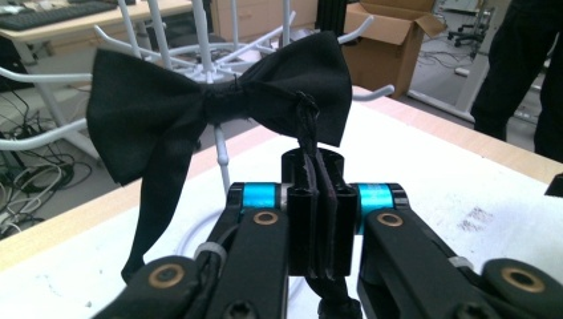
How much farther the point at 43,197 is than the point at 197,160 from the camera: 78.9 centimetres.
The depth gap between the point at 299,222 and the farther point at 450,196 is 29.2 centimetres.
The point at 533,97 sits 197.1 centimetres from the camera.
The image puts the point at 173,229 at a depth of 33.0 centimetres.
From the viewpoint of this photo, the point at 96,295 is 26.8 centimetres away.
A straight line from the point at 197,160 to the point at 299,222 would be 38.9 centimetres long.
